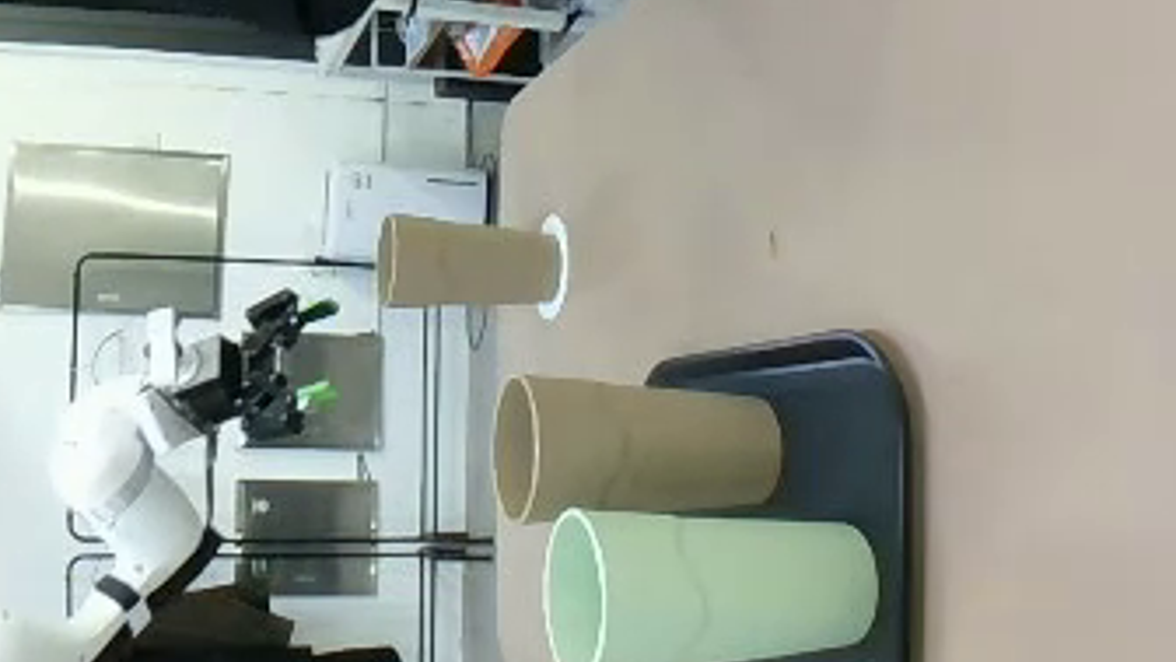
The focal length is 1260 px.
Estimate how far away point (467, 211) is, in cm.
467.5
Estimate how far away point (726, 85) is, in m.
0.823
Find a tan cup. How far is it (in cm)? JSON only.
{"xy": [575, 443], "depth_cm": 68.3}
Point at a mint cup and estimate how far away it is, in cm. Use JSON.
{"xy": [645, 593], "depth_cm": 58.1}
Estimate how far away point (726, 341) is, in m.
0.820
